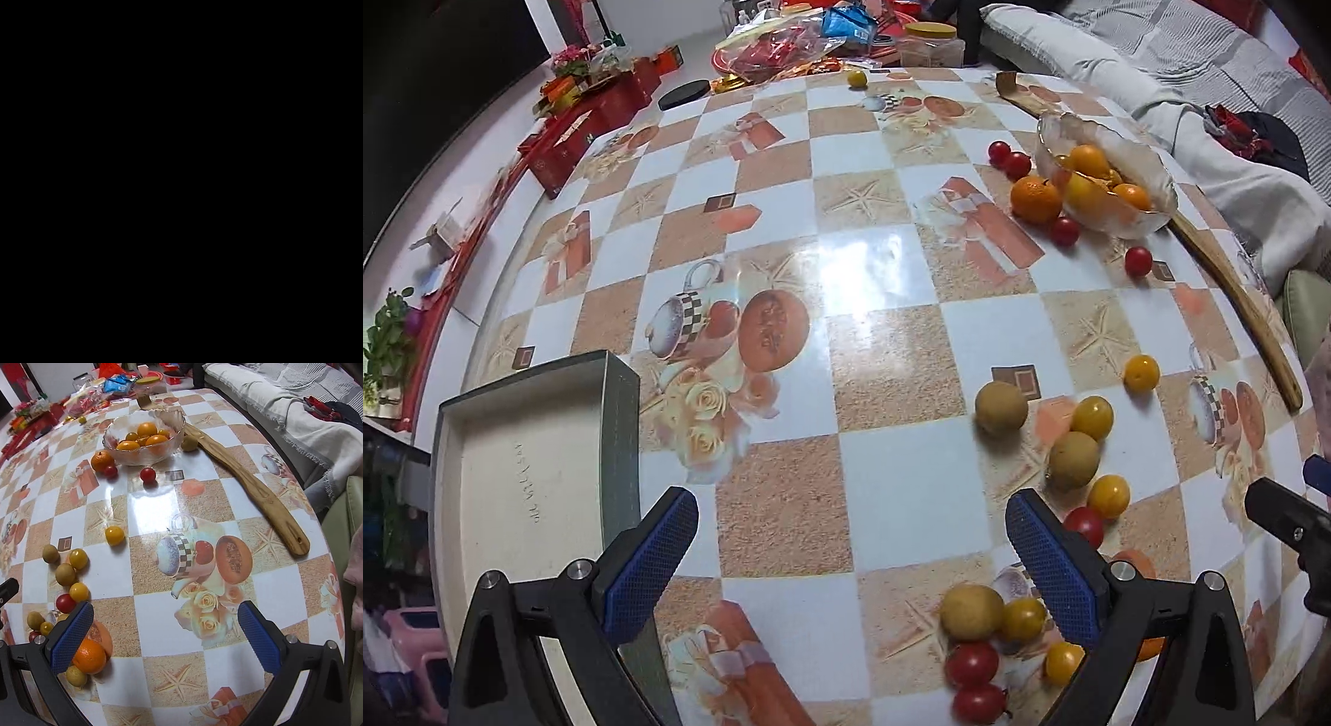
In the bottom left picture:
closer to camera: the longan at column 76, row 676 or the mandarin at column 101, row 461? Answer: The longan
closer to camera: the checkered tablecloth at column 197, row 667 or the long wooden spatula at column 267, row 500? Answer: The checkered tablecloth
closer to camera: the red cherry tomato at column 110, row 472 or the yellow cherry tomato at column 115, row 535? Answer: The yellow cherry tomato
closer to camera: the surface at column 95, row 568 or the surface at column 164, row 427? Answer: The surface at column 95, row 568
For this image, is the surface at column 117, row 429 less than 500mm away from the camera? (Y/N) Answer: Y
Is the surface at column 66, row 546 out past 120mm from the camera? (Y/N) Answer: Y
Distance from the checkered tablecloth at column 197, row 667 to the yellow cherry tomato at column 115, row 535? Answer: 164mm
